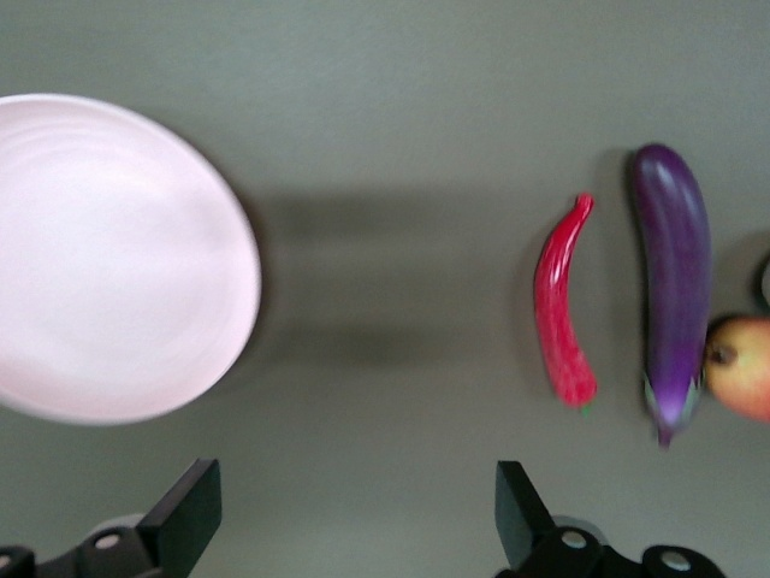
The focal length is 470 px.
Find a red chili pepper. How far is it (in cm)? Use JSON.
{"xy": [570, 373], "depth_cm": 34.6}
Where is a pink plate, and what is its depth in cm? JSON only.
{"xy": [132, 279], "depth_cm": 29.5}
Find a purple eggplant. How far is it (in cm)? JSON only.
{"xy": [667, 192], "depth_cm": 29.8}
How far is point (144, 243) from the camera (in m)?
0.289
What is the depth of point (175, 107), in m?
0.273
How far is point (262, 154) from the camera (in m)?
0.288
